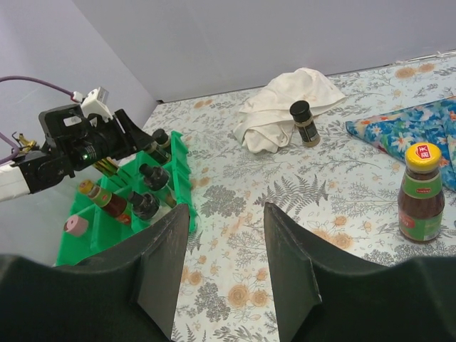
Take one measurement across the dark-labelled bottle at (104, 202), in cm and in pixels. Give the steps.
Real size ≈ 4.1 cm
Edges: (101, 208), (112, 193)
Size in pixels = √((112 - 101)² + (208 - 193)²) = 19 px
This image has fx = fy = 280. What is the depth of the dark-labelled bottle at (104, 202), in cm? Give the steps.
Distance = focal length · real size / size in pixels = 280 · 4.1 / 19 = 60.4 cm
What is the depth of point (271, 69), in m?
0.835
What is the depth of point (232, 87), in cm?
94.5
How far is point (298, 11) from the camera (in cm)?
67.3
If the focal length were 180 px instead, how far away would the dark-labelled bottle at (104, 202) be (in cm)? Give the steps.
Distance = focal length · real size / size in pixels = 180 · 4.1 / 19 = 38.8 cm
